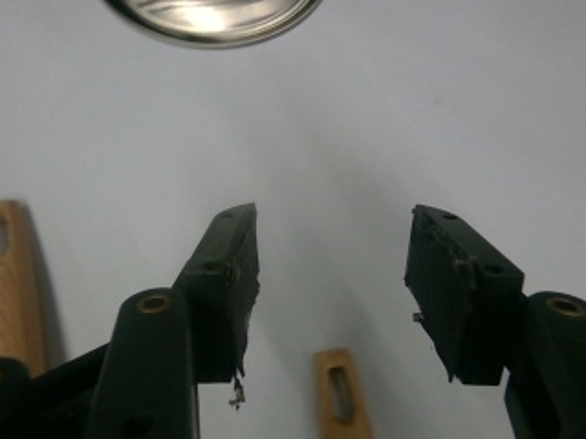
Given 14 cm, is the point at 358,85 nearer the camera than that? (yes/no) No.
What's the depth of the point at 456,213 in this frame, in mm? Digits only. 206
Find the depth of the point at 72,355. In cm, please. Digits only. 17.1
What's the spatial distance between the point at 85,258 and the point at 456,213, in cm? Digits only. 18.3
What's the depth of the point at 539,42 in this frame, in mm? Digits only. 244
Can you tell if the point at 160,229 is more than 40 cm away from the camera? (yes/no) No.
